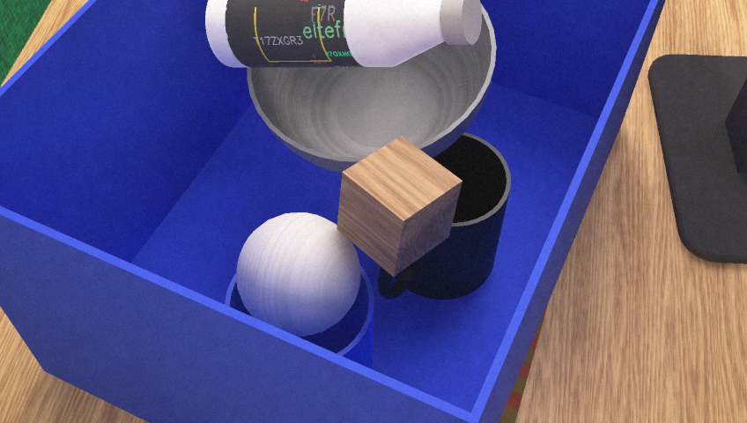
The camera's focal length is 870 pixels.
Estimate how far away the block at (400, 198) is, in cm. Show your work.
Physical size ≈ 6.4 cm
Edge pixels: (359, 247), (433, 159)
Apparent size = √((433 − 359)² + (247 − 159)²) = 115 px
Depth = focal length × physical size / apparent size = 870 × 6.4 / 115 = 48.4 cm
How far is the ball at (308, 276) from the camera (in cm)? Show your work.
Physical size ≈ 6.9 cm
Edge pixels: (243, 247), (355, 297)
Apparent size = √((355 − 243)² + (297 − 247)²) = 123 px
Depth = focal length × physical size / apparent size = 870 × 6.9 / 123 = 48.8 cm
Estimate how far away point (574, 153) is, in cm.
72.6
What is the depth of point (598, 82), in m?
0.719
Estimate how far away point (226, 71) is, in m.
0.692
